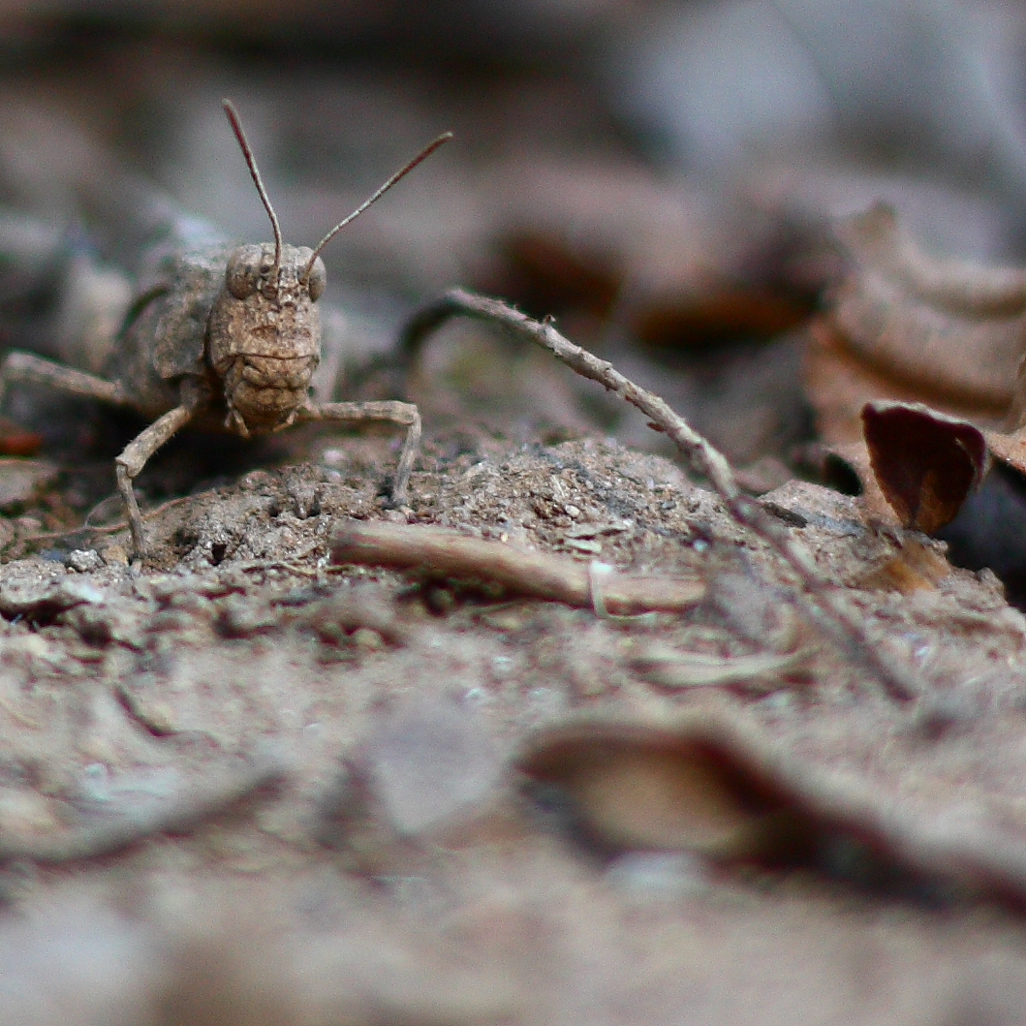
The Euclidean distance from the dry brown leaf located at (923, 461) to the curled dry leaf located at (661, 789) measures 0.027 metres.
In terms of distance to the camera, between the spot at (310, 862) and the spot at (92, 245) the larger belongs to the spot at (92, 245).
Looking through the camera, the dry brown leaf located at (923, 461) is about 0.079 metres away.
